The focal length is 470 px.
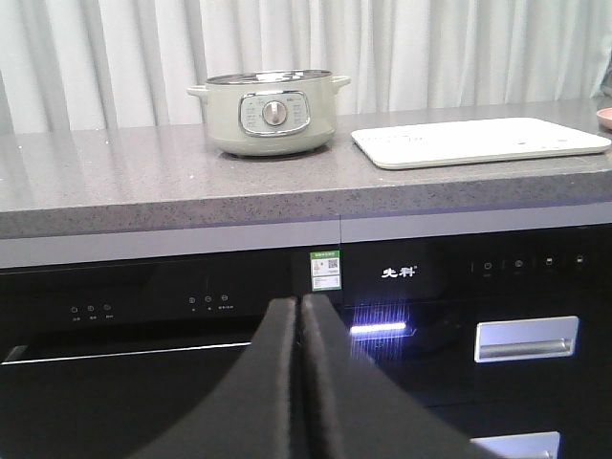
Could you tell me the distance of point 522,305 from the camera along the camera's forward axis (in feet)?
2.38

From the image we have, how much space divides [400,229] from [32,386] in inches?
23.91

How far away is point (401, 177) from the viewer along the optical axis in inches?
26.93

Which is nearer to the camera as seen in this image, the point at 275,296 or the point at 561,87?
the point at 275,296

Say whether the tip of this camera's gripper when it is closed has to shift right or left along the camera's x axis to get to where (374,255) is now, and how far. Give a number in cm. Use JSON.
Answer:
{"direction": "right", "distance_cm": 11.9}

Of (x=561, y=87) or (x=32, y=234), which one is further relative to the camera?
(x=561, y=87)

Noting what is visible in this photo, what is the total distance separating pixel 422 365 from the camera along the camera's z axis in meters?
0.76

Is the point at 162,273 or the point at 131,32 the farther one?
the point at 131,32

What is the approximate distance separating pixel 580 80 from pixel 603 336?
30.50 inches

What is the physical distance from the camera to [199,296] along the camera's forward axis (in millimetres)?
712

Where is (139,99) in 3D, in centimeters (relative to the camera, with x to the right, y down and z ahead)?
(-40.1, -28.4, 122.9)

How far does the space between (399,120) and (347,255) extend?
0.52m

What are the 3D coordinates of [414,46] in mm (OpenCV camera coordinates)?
(302, -409, 1190)

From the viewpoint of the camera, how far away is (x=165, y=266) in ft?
2.27

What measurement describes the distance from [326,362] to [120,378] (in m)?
0.74

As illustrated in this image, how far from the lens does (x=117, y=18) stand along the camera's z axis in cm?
116.0

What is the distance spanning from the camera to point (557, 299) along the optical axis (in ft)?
2.38

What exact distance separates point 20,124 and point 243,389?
1.39 meters

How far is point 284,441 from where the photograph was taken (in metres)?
0.06

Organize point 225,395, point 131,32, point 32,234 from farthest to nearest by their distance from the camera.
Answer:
point 131,32 → point 32,234 → point 225,395

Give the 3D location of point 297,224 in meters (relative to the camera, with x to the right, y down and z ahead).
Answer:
(0.005, 0.022, 0.678)

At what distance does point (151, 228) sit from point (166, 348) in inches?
7.54

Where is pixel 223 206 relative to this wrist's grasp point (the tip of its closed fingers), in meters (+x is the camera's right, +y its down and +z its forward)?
(-0.099, -0.035, 0.538)

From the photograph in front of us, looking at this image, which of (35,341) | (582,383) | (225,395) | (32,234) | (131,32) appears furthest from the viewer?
(131,32)

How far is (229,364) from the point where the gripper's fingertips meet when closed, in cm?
65.5

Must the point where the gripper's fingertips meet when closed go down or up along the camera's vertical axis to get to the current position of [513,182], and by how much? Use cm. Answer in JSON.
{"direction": "up", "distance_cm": 6.7}

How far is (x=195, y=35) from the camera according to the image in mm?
1192
